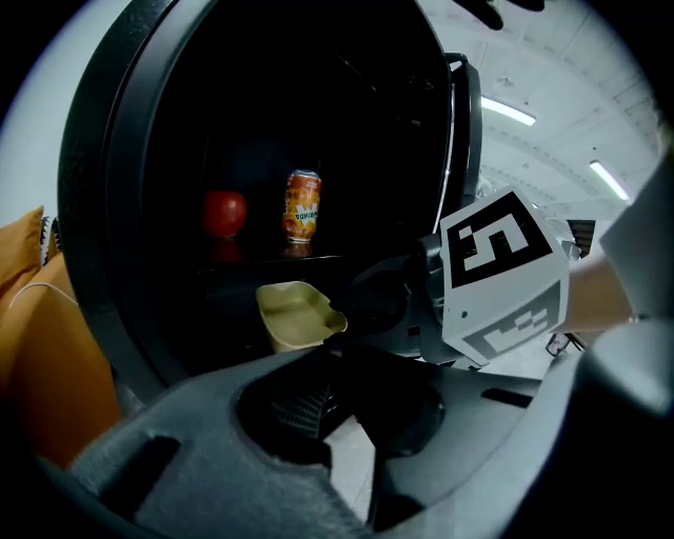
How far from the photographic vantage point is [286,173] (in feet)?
1.088

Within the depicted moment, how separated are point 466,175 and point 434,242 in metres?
0.212

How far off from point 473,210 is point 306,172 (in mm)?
241

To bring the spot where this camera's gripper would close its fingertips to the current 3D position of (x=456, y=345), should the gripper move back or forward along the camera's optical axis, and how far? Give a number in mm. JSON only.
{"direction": "back", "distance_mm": 44}

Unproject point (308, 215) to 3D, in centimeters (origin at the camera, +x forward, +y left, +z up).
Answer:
(25.6, 4.9, 9.2)

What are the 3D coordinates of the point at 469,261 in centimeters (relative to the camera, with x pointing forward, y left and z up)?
(7.4, -7.4, 0.5)

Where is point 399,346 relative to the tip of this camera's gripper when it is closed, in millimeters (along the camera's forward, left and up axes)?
(2, -40, -6)

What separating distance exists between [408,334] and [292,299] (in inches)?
10.01

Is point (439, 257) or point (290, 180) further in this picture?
point (290, 180)

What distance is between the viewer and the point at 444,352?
9.3 centimetres

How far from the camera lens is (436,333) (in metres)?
0.102

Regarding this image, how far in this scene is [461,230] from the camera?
0.090 metres

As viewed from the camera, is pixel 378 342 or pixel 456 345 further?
pixel 378 342

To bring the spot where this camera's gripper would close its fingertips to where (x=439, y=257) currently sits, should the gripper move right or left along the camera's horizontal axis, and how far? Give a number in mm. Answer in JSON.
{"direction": "right", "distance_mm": 67}

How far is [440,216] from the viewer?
24.0cm

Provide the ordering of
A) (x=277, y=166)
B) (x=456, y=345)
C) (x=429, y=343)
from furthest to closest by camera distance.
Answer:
(x=277, y=166), (x=429, y=343), (x=456, y=345)

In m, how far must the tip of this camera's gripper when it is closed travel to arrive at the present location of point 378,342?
0.028

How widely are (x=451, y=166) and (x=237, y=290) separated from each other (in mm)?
503

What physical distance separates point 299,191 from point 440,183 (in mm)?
235

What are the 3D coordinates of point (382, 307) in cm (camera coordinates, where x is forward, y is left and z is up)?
(18.3, -5.4, -4.6)

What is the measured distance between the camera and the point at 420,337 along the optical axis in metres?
0.107

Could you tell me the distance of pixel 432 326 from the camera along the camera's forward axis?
4.17 inches

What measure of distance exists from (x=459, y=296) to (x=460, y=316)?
0.037 ft

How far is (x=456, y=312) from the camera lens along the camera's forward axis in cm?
6.7

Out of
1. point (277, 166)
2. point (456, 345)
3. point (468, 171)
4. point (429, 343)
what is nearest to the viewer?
point (456, 345)

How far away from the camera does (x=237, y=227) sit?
217 mm
